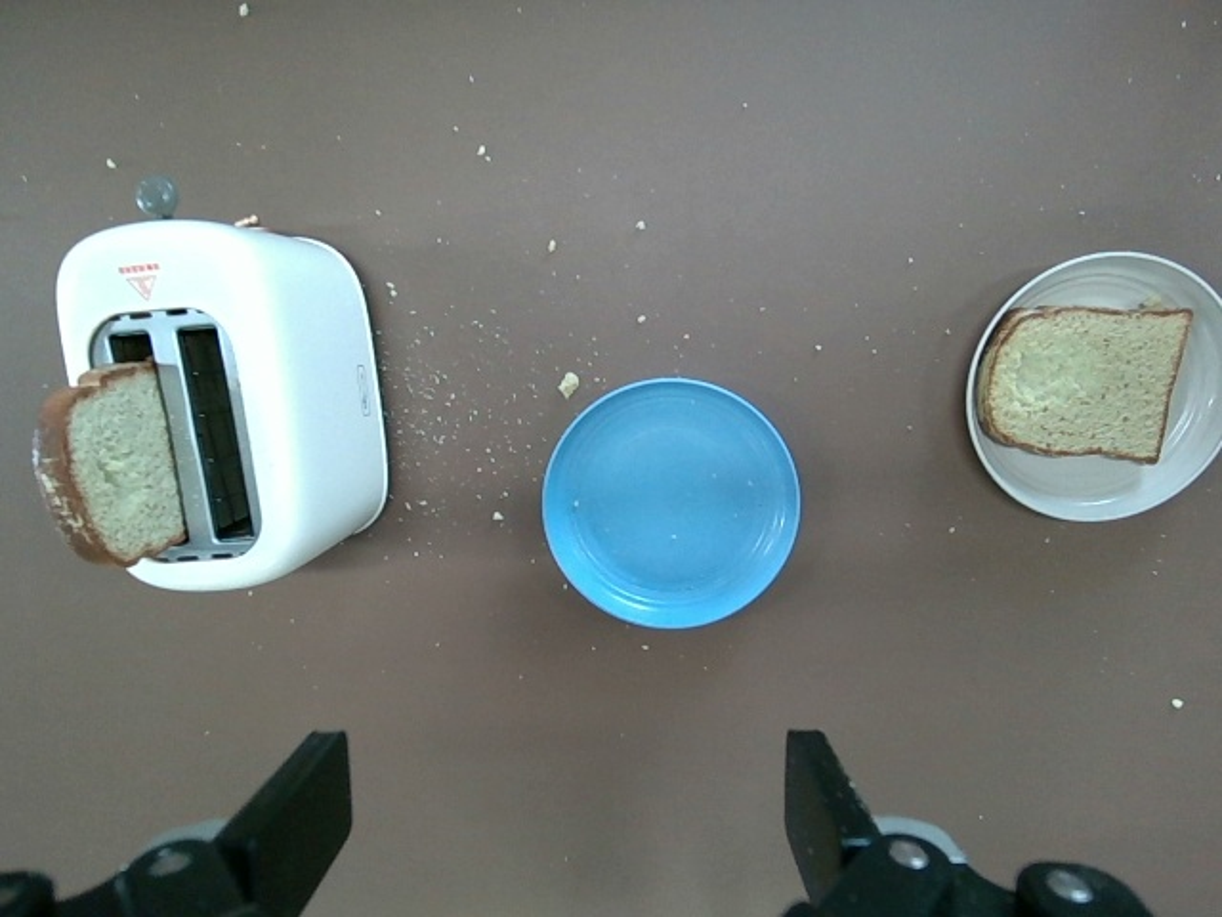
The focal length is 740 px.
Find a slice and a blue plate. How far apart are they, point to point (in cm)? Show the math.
Slice: at (104, 457), depth ≈ 39.1 cm
Blue plate: at (673, 497), depth ≈ 58.8 cm
Offset in the image plane ≈ 31.9 cm
Depth offset = 58.8 - 39.1 = 19.7 cm
Distance = √(offset in the image plane² + depth offset²) = √(31.9² + 19.7²) = 37.5 cm
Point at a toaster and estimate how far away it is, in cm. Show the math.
Pixel: (249, 319)
Edges: (199, 222), (251, 585)
Size in the image = √((251 - 199)² + (585 - 222)²) = 367 px
Actual size ≈ 21.4 cm
Distance from the camera = focal length · actual size / size in the image = 740 · 21.4 / 367 = 43.1 cm
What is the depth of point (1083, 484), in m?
0.56
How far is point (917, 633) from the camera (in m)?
0.60
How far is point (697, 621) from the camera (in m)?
0.58
